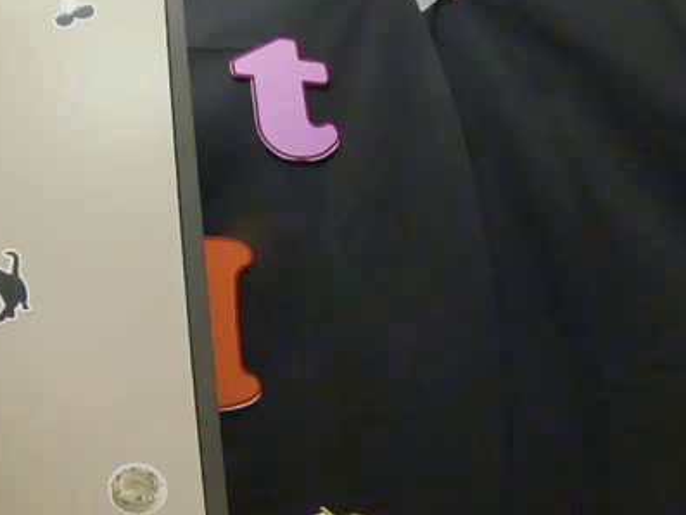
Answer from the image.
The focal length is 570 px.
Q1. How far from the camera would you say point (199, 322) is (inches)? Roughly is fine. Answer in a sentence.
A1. Point (199, 322) is at a depth of 15 inches.

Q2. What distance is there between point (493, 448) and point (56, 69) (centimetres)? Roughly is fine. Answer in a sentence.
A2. Point (493, 448) and point (56, 69) are 93 centimetres apart.

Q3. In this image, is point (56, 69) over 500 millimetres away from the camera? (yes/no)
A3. no

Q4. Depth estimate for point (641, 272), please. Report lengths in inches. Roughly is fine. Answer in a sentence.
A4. The distance between the lens and point (641, 272) is 29 inches.

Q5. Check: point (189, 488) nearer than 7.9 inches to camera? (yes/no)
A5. no

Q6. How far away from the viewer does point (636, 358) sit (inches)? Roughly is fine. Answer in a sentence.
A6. The depth of point (636, 358) is 29 inches.

